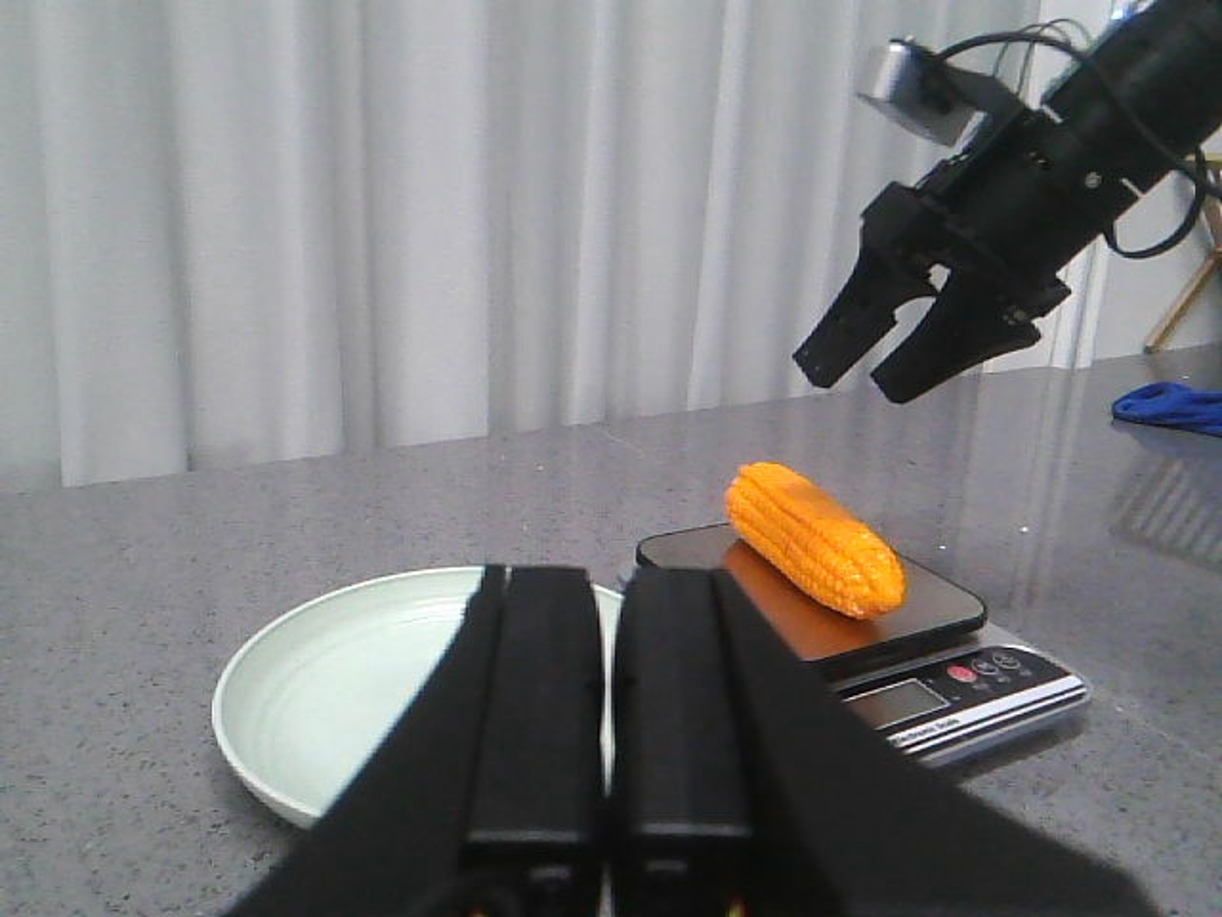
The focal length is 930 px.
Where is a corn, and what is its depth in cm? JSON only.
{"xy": [783, 514], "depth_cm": 47.9}
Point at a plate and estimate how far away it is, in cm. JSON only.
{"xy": [312, 692], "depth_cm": 42.0}
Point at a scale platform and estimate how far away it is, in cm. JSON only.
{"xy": [936, 677], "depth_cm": 42.3}
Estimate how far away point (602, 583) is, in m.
0.546
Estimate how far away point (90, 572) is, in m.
0.537
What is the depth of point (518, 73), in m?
0.757
